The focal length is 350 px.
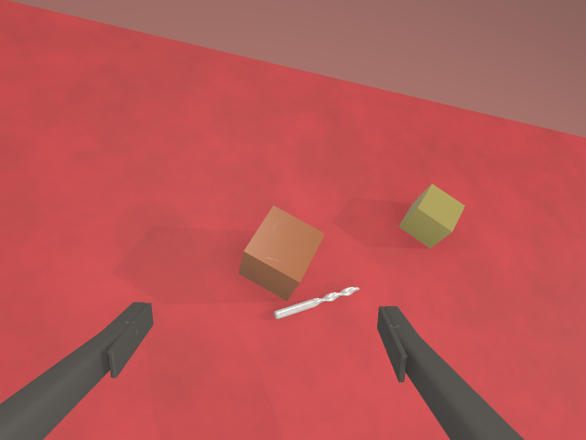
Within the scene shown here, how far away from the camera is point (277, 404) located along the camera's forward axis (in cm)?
23.8

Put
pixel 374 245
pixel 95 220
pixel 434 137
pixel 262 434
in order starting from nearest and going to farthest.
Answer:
pixel 262 434 < pixel 95 220 < pixel 374 245 < pixel 434 137

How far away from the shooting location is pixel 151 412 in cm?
22.0

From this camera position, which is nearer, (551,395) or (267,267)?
(267,267)

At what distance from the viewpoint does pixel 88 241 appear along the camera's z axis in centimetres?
26.4

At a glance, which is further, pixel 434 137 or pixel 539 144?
pixel 539 144

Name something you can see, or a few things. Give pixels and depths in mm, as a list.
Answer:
- cube (280, 253): 244 mm

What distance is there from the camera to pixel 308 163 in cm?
34.7

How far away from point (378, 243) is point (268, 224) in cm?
11.8

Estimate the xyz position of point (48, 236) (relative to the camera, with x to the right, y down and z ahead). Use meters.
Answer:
(-0.182, 0.012, 0.259)

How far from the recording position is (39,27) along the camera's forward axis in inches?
14.08

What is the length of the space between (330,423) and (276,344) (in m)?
0.064

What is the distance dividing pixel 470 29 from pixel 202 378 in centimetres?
260.1

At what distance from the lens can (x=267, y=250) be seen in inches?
9.57

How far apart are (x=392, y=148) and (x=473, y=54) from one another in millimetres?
2100

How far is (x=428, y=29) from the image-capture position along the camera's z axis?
2.059 m

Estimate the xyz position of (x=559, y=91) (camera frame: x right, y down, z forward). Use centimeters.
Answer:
(156.6, -75.5, 204.3)

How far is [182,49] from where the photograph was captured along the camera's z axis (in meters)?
0.388
